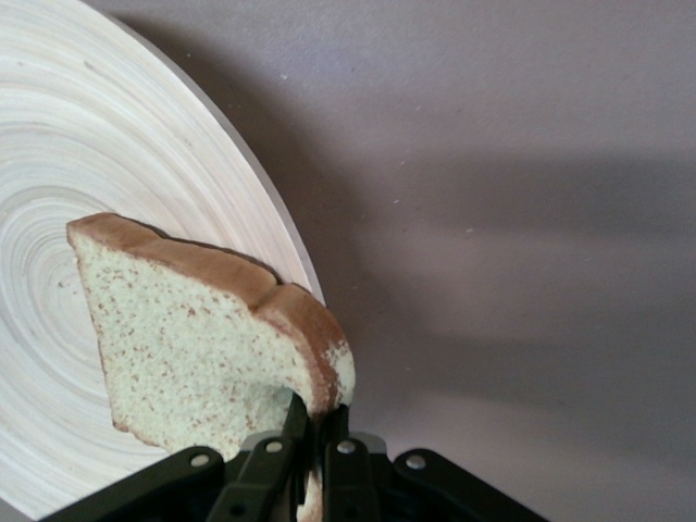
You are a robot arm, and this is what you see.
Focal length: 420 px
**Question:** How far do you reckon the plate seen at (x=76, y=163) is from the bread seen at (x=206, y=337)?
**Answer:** Roughly 3.9 in.

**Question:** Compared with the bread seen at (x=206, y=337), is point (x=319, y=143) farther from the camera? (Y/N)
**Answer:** Y

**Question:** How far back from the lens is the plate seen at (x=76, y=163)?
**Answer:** Somewhere near 7.0 in.

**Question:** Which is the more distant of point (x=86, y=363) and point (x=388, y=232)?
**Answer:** The more distant is point (x=86, y=363).

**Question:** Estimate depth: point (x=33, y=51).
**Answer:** That's 6.3 in.

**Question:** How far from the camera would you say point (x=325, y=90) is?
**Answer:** Around 7.0 in.

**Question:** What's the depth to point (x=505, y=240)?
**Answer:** Roughly 7.2 in.

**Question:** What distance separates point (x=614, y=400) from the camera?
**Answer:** It's roughly 7.8 in from the lens.

